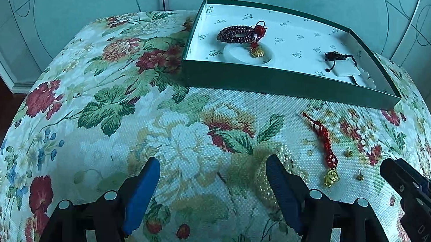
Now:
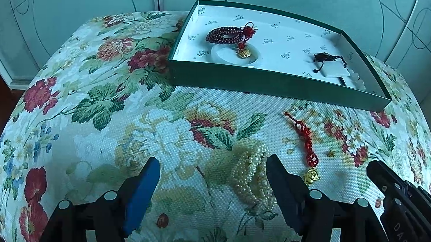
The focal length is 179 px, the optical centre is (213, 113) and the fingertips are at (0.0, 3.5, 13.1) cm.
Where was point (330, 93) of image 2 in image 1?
[343, 92]
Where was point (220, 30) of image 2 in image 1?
[230, 29]
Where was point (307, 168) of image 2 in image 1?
[327, 169]
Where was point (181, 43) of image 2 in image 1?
[193, 42]
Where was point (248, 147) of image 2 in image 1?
[269, 150]
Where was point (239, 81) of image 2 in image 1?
[254, 81]
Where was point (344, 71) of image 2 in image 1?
[355, 70]
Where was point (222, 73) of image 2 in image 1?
[237, 73]
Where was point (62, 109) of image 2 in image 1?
[67, 114]
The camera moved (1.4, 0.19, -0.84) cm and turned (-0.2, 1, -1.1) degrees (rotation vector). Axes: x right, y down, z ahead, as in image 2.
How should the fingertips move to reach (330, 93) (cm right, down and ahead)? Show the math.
Match in image 1: (343, 92)
Lens distortion: too large to triangulate
Estimated depth: about 18.4 cm
Right of the camera: about 14.4 cm
Down from the camera: about -2.5 cm
From the fingertips = (right, down, depth) - fingertips = (14.4, -2.5, 18.4) - (0.0, 3.5, 13.1) = (14.4, -6.0, 5.3) cm
Would the fingertips close on that exact spot? no
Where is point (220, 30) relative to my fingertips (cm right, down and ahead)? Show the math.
Match in image 1: (230, 29)
Lens distortion: small
With the camera's turn undone = (230, 29) rotated by (0.2, -1, 1.1) degrees = (228, 29)
Disparity in x = 228 - 220 = 8 px, too small to triangulate
Estimated depth: about 24.8 cm
Right of the camera: about 1.0 cm
Down from the camera: about -12.5 cm
From the fingertips = (right, down, depth) - fingertips = (1.0, -12.5, 24.8) - (0.0, 3.5, 13.1) = (1.0, -16.0, 11.7) cm
Would the fingertips close on that exact spot? no
